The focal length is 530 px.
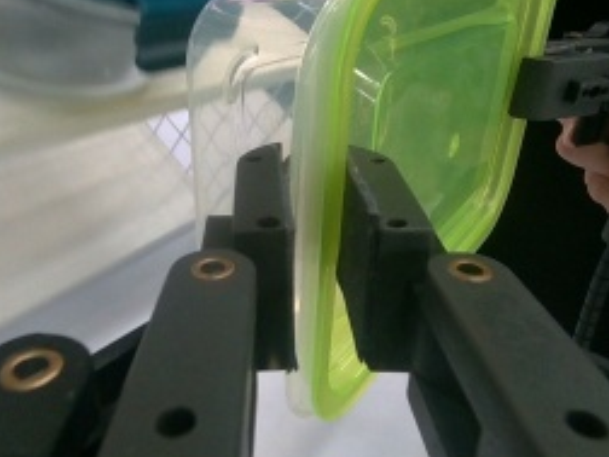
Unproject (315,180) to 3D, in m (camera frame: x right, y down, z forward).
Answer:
(0.002, -0.009, 0.102)

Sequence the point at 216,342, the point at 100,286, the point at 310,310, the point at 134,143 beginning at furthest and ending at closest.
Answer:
the point at 134,143 > the point at 100,286 > the point at 310,310 > the point at 216,342

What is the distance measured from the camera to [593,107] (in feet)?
0.698

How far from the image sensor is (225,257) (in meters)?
0.078

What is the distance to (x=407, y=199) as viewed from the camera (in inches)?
3.75

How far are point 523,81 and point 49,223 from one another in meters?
0.334

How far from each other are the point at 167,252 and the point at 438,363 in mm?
393

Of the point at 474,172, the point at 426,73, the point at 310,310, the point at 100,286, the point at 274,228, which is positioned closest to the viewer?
the point at 274,228

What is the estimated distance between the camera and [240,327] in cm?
6.4

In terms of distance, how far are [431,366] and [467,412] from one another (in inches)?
0.40

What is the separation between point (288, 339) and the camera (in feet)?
0.300

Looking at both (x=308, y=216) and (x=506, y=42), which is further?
(x=506, y=42)

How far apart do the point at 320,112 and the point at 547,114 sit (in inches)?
5.59

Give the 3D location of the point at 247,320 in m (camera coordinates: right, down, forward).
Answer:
(-0.007, 0.011, 0.066)

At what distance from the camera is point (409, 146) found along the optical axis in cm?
20.0

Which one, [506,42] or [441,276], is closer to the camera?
[441,276]

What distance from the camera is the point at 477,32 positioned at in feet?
0.623

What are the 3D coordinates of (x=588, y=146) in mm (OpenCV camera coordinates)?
(143, -42, 269)

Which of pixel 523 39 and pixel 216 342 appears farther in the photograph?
pixel 523 39

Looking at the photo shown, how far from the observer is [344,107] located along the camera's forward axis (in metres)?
0.100

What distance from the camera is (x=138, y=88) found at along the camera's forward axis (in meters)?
0.230

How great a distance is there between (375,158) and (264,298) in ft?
0.142

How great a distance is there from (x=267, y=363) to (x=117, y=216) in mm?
363
